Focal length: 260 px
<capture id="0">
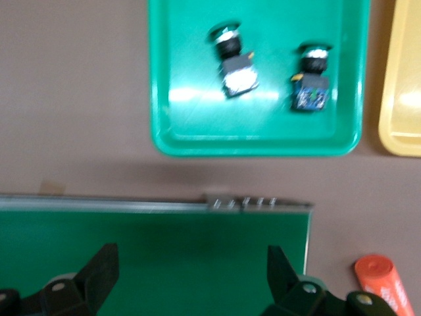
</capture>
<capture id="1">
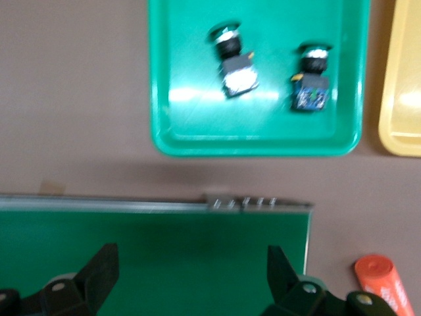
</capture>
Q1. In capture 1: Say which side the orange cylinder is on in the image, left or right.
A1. Right.

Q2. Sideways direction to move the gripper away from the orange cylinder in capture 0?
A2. Left.

